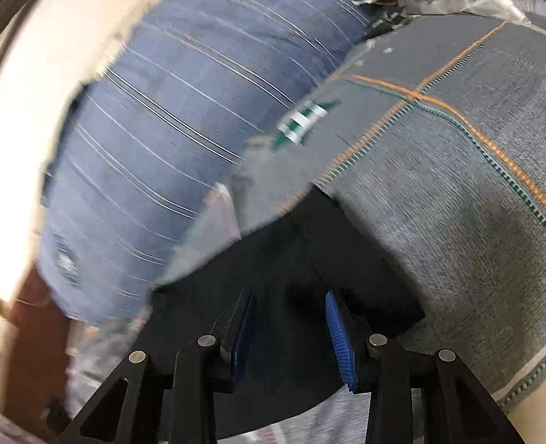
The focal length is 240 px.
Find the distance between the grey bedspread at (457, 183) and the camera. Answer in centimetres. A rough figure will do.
11

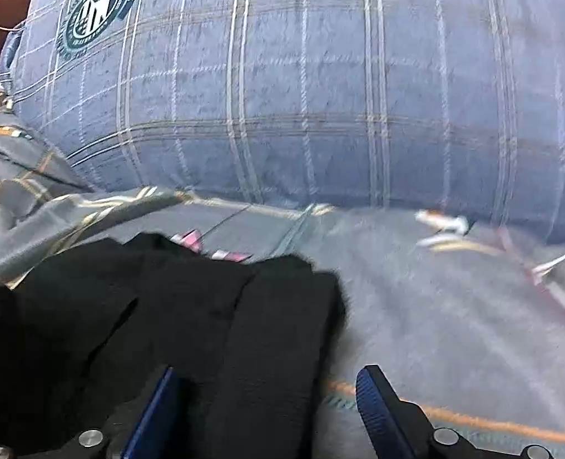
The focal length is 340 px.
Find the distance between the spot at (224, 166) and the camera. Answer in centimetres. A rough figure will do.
40

